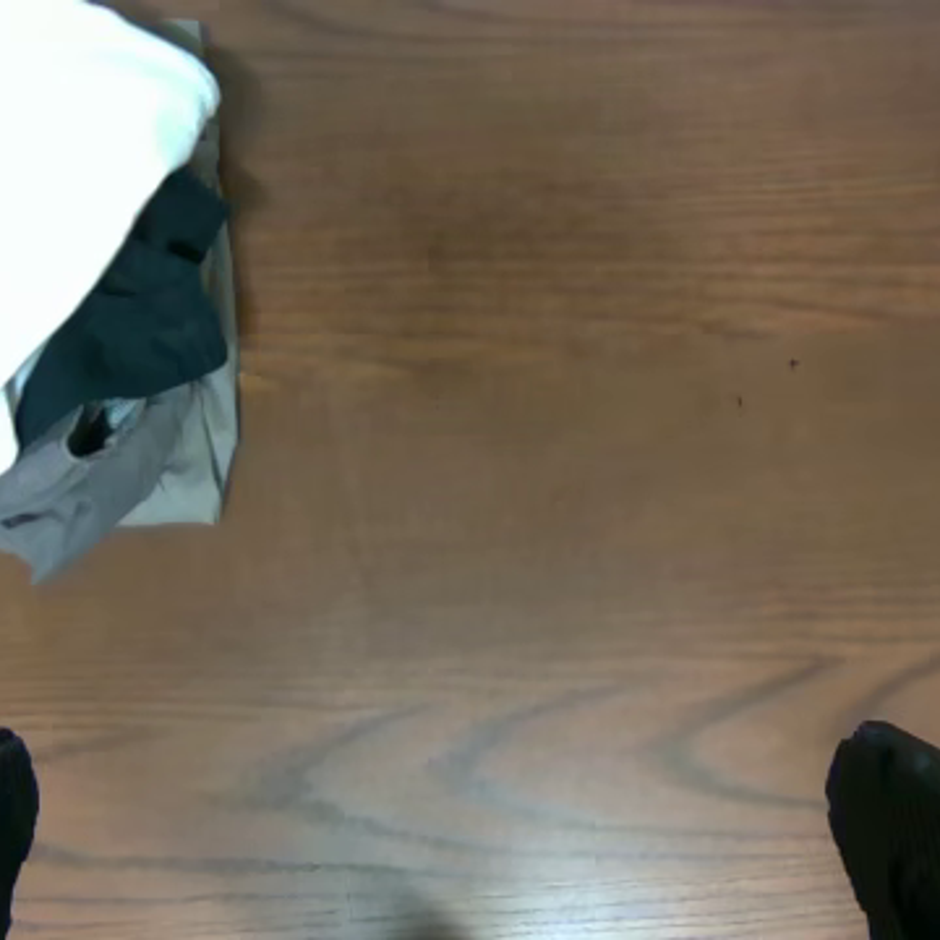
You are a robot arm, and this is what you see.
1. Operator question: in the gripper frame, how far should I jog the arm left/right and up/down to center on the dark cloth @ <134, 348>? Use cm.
14.1 left; 5.2 down
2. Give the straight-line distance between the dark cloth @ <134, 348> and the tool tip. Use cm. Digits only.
34.8
